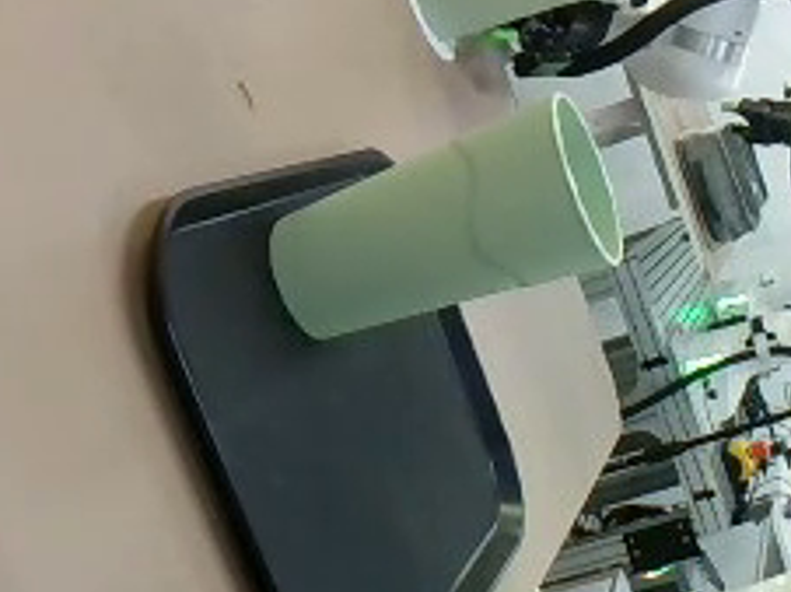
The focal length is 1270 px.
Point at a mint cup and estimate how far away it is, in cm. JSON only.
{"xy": [502, 211], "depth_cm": 54.7}
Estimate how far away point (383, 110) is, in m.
0.859
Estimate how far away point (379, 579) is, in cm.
62.5
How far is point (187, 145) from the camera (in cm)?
55.8
